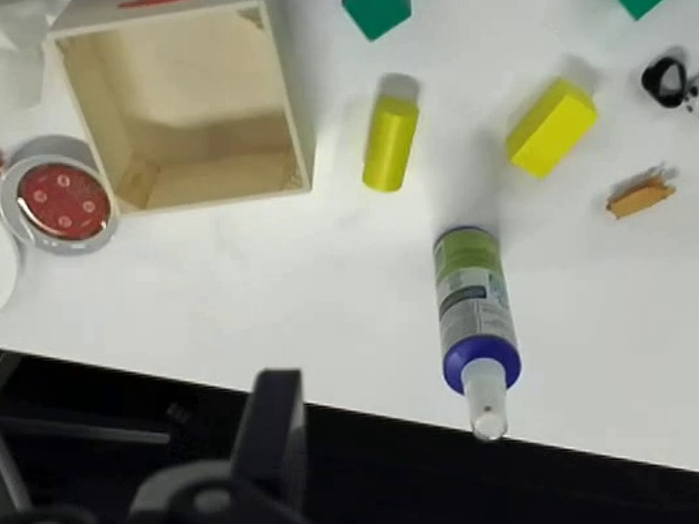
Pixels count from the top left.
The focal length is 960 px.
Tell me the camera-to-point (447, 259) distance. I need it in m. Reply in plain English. The depth is 0.673 m.
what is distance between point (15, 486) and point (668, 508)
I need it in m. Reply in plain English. Approximately 1.299 m.
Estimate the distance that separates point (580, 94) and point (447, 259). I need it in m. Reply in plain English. It comes to 0.144 m.
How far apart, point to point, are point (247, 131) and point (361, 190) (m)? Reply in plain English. They're about 0.092 m apart.
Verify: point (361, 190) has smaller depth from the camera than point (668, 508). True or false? true
